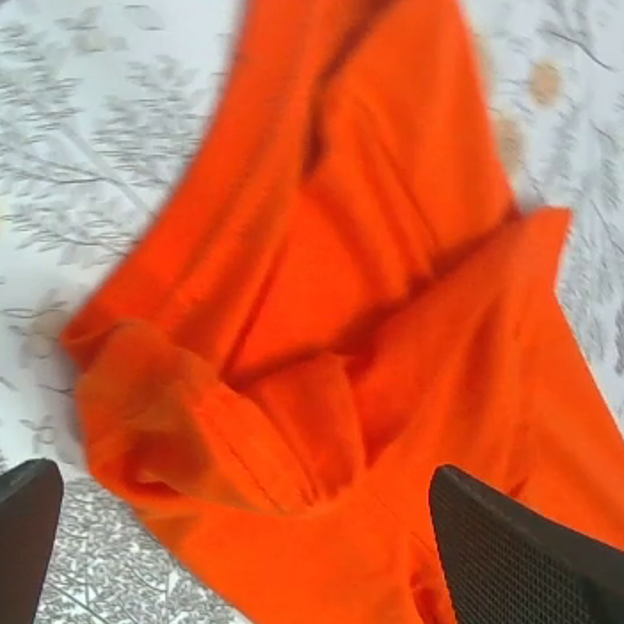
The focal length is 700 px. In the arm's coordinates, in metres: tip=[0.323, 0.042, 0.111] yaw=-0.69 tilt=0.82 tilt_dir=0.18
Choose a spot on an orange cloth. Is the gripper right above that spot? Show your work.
Orange cloth: pixel (333, 322)
Going straight down, the gripper lands at: (112, 404)
Offset right in the image ≈ 0.102 m
Offset up in the image ≈ 0.010 m
Image right, in the arm's axes = (cos(yaw), sin(yaw)) = (cos(-0.69), sin(-0.69)) = (0.771, -0.637)
Image up, in the arm's axes = (-sin(yaw), cos(yaw)) = (0.637, 0.771)
Move = offset right × image right + offset up × image up = 0.102 × (0.771, -0.637) + 0.010 × (0.637, 0.771) = (0.085, -0.057) m
New position = tip + move = (0.323, 0.042) + (0.085, -0.057) = (0.408, -0.015) m
Distance to move = √(0.085² + (-0.057)²) = 0.102 m
Lined up (within 0.02 m)? 0.102 ≥ 0.02, so no
